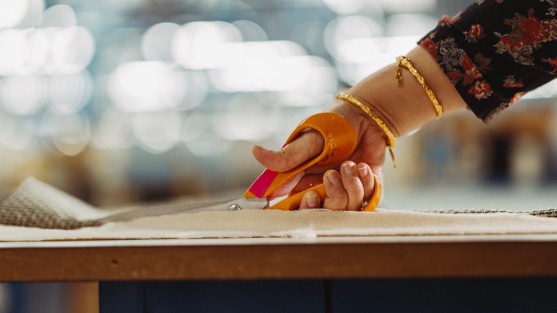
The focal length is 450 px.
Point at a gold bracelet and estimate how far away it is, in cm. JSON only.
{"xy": [375, 118], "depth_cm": 35.9}
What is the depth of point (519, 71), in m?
0.318
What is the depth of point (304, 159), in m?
0.330
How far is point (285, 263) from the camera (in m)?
0.204
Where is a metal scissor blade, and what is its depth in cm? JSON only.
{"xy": [187, 209], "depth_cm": 32.7}
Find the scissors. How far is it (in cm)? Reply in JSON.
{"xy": [270, 179], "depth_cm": 32.7}
